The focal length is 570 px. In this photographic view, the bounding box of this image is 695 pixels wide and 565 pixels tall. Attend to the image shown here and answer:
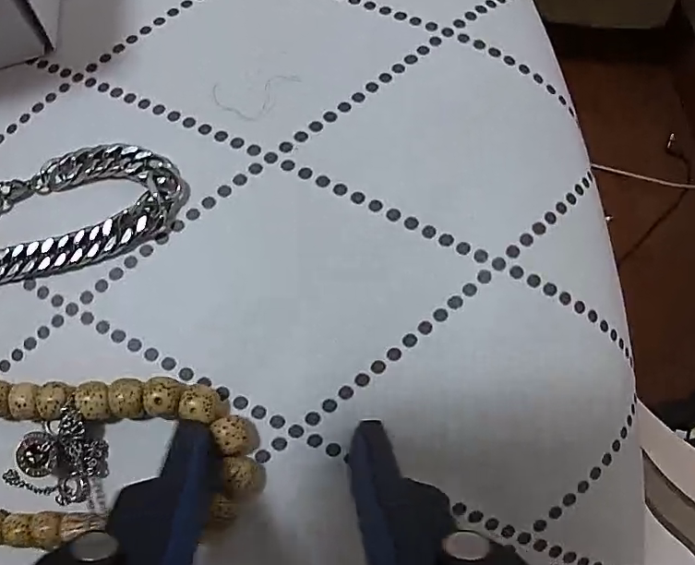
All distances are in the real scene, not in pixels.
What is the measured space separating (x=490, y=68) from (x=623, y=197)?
0.565 metres

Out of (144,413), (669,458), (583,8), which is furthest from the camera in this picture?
(583,8)

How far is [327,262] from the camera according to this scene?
136 mm

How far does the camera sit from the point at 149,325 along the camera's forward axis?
0.130 m

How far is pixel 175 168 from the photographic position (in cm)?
13.6

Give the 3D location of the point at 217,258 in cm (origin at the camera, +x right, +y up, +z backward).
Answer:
(-3.1, 0.6, -13.4)

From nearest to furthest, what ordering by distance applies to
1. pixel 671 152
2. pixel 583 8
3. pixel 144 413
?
pixel 144 413 < pixel 583 8 < pixel 671 152

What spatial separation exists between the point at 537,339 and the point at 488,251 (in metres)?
0.025

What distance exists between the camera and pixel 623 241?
0.619m

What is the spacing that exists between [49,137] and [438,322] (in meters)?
0.115

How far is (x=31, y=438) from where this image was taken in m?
0.121

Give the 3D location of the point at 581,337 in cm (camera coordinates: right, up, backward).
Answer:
(6.0, -1.4, -13.7)

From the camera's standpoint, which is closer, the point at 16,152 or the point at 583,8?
the point at 16,152

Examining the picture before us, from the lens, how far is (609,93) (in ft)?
2.154

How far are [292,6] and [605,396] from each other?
0.450ft

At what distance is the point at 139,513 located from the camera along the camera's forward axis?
0.085 meters

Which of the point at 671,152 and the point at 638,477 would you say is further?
the point at 671,152

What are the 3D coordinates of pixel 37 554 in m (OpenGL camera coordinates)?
(-0.076, -0.069, -0.115)

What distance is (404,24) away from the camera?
0.497 ft

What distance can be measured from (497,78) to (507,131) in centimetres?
1.7

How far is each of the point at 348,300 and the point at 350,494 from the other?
1.79 inches

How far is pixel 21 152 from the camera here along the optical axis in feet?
0.447

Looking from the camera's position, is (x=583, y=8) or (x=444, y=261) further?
(x=583, y=8)
